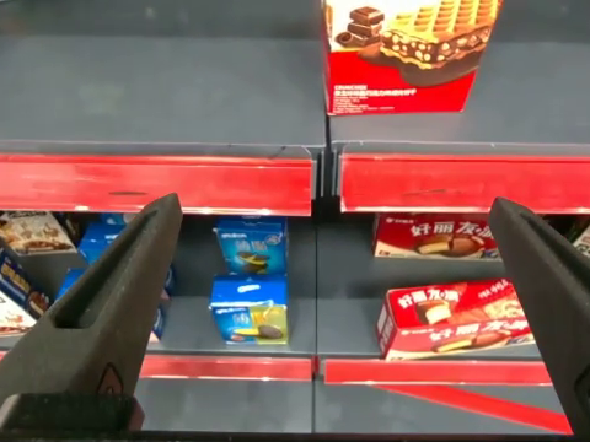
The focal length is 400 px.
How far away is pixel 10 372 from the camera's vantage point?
0.223ft

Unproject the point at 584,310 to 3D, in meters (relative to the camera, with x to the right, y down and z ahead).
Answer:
(0.059, 0.018, 0.079)

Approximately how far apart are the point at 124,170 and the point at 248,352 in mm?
399

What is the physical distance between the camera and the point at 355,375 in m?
0.592

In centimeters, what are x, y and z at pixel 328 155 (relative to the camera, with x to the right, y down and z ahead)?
(2.3, -4.4, 26.9)

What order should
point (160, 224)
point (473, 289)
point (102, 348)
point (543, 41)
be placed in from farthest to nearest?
point (473, 289) → point (543, 41) → point (160, 224) → point (102, 348)

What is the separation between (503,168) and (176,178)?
0.214m

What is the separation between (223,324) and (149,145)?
1.094ft

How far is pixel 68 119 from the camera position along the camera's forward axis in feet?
0.940

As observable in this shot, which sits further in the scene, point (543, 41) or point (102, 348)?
point (543, 41)

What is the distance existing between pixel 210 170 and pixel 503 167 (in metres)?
0.190

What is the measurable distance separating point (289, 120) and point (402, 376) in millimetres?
458

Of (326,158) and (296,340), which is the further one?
(296,340)

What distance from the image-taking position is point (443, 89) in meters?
0.262

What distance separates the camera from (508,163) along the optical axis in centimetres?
25.3

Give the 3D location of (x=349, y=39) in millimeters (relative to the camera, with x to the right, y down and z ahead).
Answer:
(32, -107, 235)

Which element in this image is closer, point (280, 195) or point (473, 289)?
point (280, 195)

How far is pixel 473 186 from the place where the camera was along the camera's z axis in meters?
0.261

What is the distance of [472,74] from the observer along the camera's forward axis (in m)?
0.253

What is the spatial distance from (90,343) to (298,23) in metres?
0.351

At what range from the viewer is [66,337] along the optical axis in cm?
7.4

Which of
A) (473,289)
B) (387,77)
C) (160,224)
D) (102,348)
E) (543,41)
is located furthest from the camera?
(473,289)

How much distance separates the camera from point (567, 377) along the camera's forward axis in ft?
0.279
